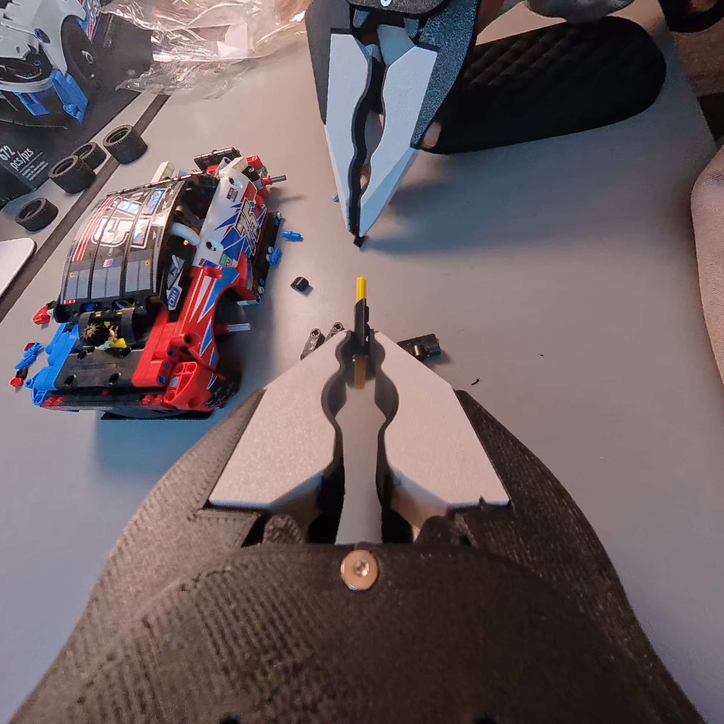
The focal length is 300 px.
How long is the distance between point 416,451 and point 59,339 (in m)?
0.237

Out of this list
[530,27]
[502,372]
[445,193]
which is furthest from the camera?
[530,27]

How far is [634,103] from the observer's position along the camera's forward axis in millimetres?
215

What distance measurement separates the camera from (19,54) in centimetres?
36.8

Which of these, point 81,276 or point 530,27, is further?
point 530,27

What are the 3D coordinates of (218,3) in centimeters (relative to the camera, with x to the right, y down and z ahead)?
(-18.3, -45.5, 38.6)

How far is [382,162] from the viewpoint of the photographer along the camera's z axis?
18.7 centimetres

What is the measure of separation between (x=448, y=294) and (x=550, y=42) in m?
0.246

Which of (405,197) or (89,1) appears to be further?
(89,1)

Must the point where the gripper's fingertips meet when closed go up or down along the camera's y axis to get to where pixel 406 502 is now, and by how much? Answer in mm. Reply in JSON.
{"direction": "down", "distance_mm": 47}

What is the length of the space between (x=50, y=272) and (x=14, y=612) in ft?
0.997

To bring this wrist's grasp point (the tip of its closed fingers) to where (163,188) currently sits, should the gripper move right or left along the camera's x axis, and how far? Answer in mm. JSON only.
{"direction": "left", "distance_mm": 129}

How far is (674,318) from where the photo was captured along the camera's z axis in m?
0.157

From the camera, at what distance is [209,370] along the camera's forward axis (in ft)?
0.582

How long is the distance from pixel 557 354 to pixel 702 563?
0.321 ft

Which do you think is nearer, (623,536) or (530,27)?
(623,536)

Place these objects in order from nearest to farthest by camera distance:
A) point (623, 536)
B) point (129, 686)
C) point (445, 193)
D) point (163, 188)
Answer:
point (129, 686)
point (623, 536)
point (163, 188)
point (445, 193)

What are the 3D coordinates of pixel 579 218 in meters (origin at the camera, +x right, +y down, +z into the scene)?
(0.141, -0.093, 0.197)

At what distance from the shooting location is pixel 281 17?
40.9cm

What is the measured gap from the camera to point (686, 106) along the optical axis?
214mm

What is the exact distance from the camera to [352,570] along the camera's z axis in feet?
0.169

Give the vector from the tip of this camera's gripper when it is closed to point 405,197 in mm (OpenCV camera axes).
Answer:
(35, -117, 91)

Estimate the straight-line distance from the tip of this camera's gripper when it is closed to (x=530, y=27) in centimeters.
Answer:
39.1

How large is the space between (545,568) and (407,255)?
7.84 inches

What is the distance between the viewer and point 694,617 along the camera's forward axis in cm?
11.2

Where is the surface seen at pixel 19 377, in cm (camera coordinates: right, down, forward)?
(-28.4, 1.3, 25.2)

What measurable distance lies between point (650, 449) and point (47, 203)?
59.9 centimetres
